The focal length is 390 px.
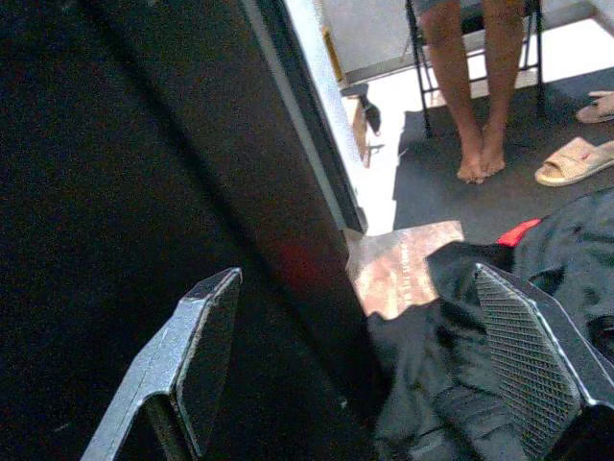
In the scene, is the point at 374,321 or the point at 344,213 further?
the point at 344,213

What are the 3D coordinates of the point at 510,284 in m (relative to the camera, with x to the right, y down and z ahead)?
(0.049, 0.013, 0.094)

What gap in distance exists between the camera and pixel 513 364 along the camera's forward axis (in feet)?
0.30

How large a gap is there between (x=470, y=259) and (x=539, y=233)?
71mm

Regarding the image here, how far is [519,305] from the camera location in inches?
3.43

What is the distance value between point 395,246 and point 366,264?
107mm

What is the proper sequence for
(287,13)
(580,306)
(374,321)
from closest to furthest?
(580,306), (374,321), (287,13)

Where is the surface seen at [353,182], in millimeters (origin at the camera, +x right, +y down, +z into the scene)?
(135, -149, 1205)

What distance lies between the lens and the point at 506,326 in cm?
9.5

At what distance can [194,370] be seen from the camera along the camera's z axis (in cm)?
7.6

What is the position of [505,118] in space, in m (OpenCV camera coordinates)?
(0.620, -0.358, 1.232)

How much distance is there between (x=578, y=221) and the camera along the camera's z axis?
310 millimetres

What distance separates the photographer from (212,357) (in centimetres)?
8.6

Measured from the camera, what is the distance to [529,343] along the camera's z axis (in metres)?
0.08

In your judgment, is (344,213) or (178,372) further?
(344,213)

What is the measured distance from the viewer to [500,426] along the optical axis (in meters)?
0.25

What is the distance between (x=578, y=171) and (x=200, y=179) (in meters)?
1.22

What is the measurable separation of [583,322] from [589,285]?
3.1 centimetres

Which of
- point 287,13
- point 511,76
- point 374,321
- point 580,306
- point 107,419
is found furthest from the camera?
point 511,76

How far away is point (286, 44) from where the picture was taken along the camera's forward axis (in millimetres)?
909

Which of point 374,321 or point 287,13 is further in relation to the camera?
point 287,13

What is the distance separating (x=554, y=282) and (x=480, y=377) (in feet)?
0.28

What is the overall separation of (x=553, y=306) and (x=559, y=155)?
1.27 m
